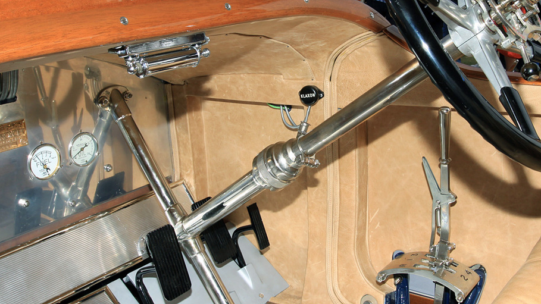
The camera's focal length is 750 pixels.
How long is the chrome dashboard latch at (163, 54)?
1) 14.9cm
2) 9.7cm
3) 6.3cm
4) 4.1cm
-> 1)
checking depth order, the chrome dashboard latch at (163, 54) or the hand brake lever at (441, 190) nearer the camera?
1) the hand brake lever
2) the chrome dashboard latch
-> 2)
